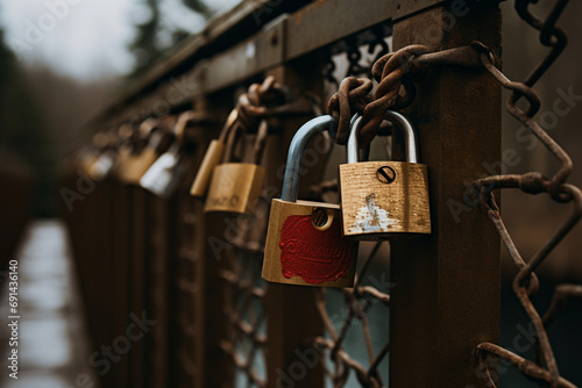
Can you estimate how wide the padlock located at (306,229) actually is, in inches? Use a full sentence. Measured across, the padlock located at (306,229) comes to 1.3 inches.
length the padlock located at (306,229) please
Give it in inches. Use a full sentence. The estimated length of the padlock located at (306,229) is 2.7 inches.
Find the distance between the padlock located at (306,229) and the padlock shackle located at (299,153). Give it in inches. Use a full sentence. As the crow flies, the padlock located at (306,229) to the padlock shackle located at (299,153) is 1.4 inches.
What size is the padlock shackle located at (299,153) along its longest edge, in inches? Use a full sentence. Taking its longest dimension, the padlock shackle located at (299,153) measures about 1.6 inches.
